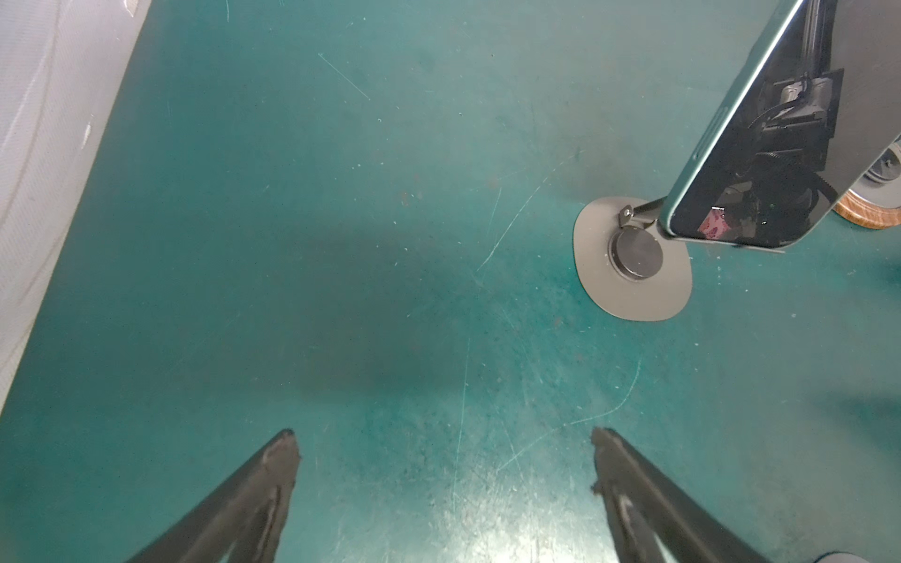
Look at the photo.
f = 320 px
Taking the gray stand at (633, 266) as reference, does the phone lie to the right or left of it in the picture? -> right
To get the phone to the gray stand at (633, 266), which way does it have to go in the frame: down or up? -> down
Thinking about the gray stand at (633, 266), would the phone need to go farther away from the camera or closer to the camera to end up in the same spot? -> farther
